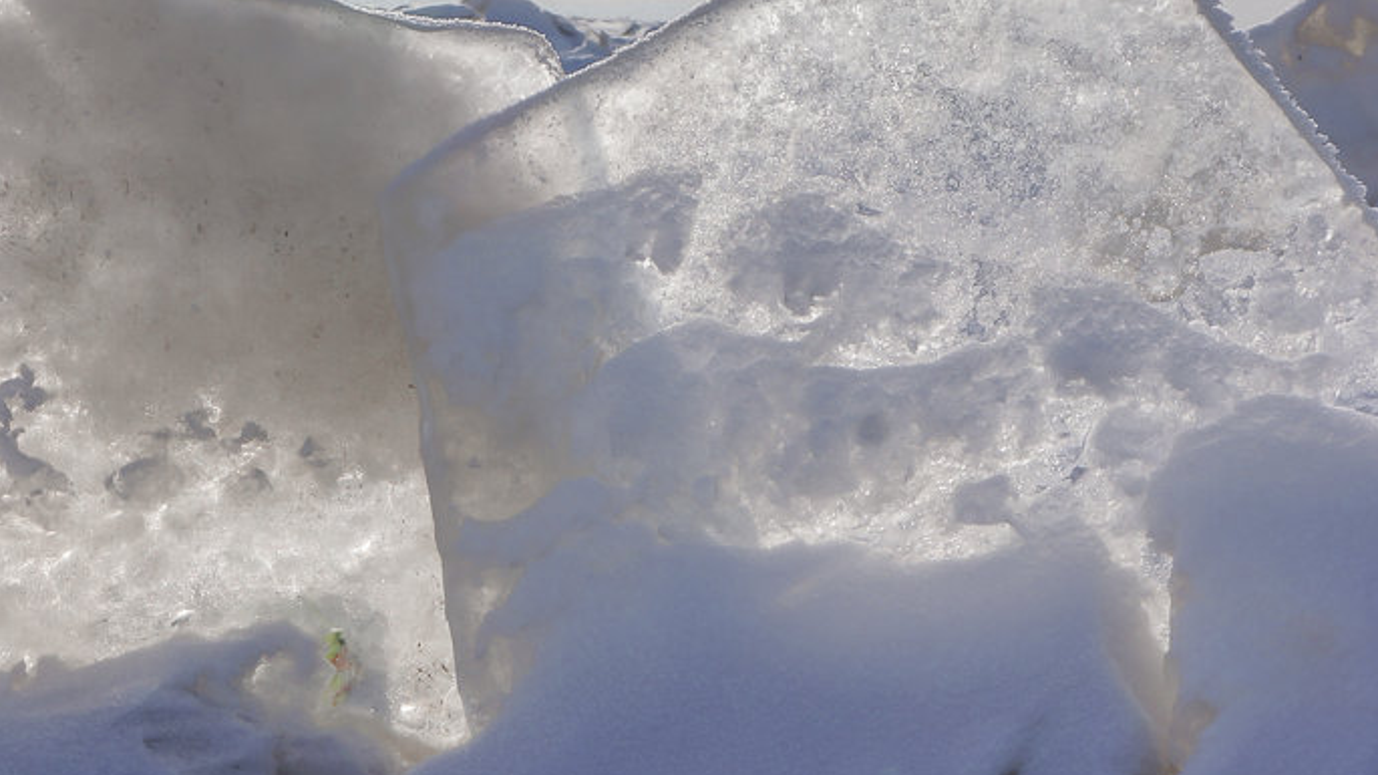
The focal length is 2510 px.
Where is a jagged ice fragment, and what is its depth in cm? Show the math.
Position in the image: (896, 266)
Edge pixels: (421, 363), (1330, 170)
Span in pixels = √((1330 − 421)² + (363 − 170)²) = 929 px
Real span ≈ 75.0 cm
Distance = focal length × real span / span in pixels = 2510 × 75.0 / 929 = 202.6 cm
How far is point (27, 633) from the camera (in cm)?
220.3
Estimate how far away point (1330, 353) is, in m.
1.949
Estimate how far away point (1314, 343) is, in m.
1.954
